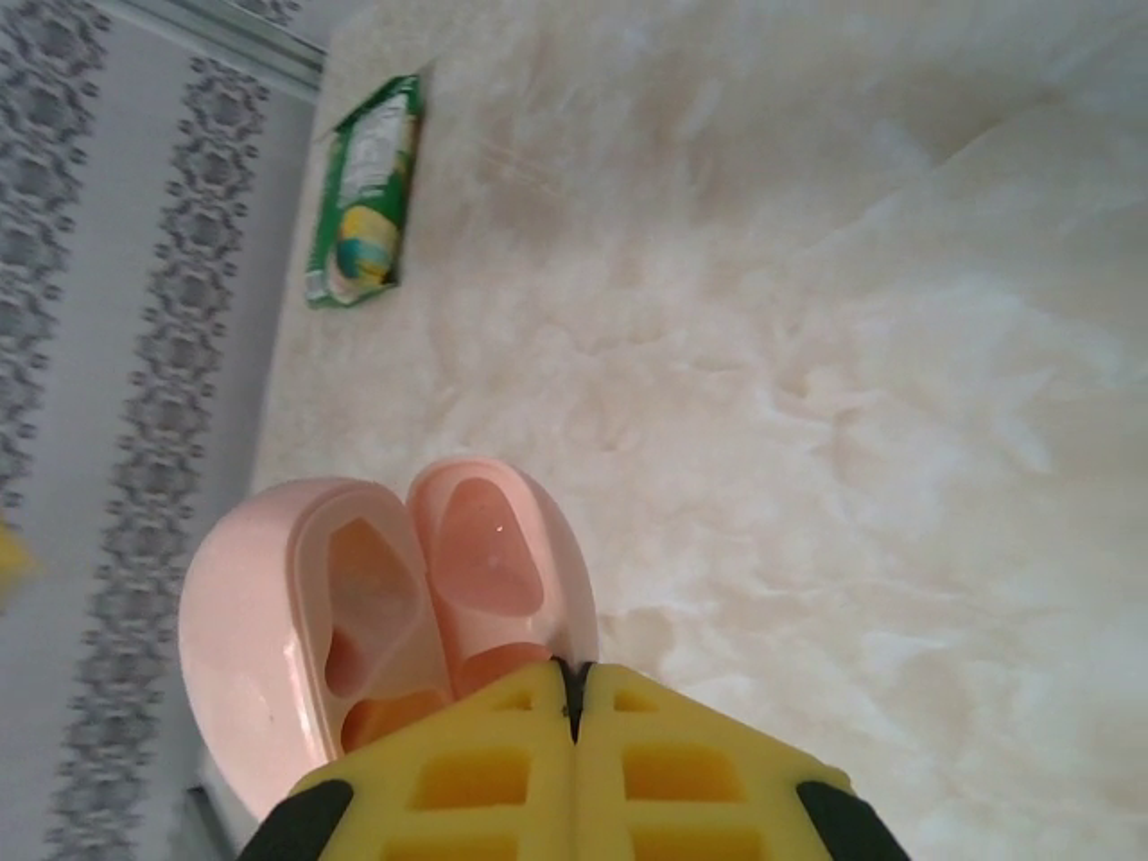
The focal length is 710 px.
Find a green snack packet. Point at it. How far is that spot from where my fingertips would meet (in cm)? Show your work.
Where the fingertips would meet: pixel (579, 704), depth ~ 9.3 cm
Green snack packet: pixel (352, 264), depth ~ 47.0 cm
Forward = object depth - fingertip depth = 47.0 - 9.3 = 37.7 cm
Right of the fingertips ~ -14.9 cm
Down from the fingertips ~ -15.1 cm
Straight-line distance = sqrt(forward**2 + right**2 + down**2) = sqrt(37.7**2 + (-14.9)**2 + (-15.1)**2) = 43.3 cm
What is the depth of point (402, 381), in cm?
44.0
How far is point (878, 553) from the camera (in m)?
0.195
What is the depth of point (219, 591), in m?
0.082
